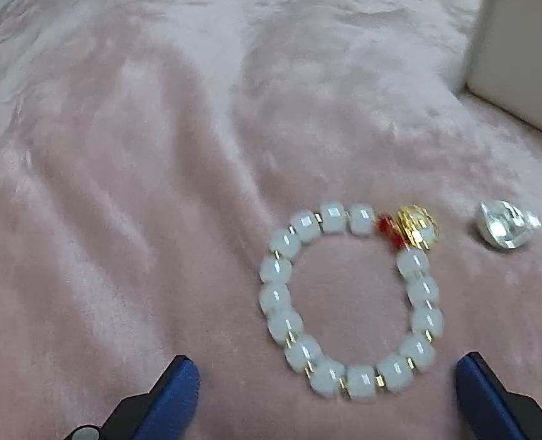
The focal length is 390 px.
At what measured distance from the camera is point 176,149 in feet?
0.53

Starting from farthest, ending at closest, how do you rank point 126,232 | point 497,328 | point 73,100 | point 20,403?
point 73,100
point 126,232
point 497,328
point 20,403

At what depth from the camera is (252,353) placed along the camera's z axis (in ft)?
0.37

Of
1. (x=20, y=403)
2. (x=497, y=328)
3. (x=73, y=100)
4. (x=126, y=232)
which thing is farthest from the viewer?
(x=73, y=100)

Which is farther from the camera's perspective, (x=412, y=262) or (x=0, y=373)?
(x=412, y=262)

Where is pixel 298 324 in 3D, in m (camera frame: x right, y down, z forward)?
(0.008, 0.032, 0.116)

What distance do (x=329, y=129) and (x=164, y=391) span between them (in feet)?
0.42

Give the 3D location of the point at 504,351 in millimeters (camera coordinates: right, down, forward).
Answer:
(75, 42, 103)

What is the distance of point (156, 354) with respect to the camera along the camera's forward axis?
0.11 metres

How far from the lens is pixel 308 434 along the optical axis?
0.10 meters

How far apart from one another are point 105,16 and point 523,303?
285mm

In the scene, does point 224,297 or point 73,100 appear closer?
point 224,297

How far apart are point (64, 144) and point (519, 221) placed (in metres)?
0.19

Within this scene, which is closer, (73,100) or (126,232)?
(126,232)

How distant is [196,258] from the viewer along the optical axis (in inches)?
5.20

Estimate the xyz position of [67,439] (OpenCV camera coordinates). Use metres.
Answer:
(-0.050, 0.049, 0.071)

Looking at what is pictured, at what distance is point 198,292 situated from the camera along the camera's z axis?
0.410 feet

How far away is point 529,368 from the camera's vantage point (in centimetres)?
9.9

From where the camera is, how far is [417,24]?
27.1 centimetres

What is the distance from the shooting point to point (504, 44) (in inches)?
7.24

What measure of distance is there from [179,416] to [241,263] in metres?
0.06

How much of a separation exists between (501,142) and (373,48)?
0.10 m

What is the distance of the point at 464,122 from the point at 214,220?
0.14 meters
